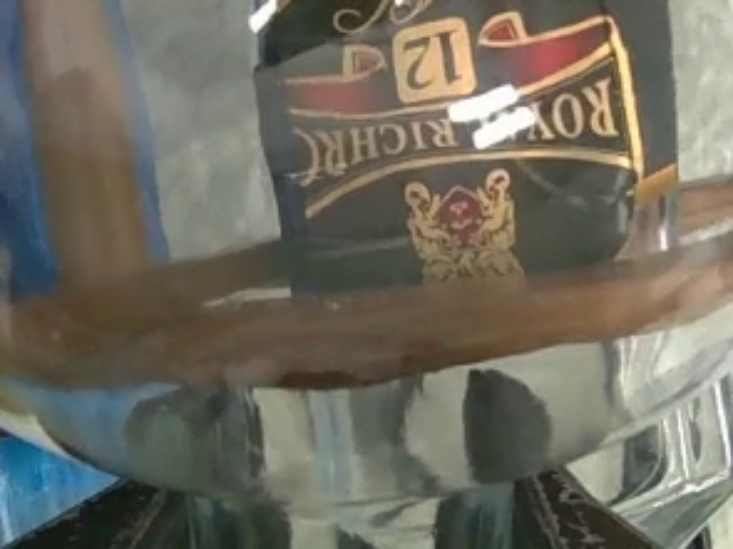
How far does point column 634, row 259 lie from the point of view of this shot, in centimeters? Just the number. 9.0
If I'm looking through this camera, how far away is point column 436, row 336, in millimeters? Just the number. 88
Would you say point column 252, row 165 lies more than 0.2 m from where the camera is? no
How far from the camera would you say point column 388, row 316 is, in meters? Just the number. 0.087
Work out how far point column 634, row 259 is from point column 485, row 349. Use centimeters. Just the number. 1.5
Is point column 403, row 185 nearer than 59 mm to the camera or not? no
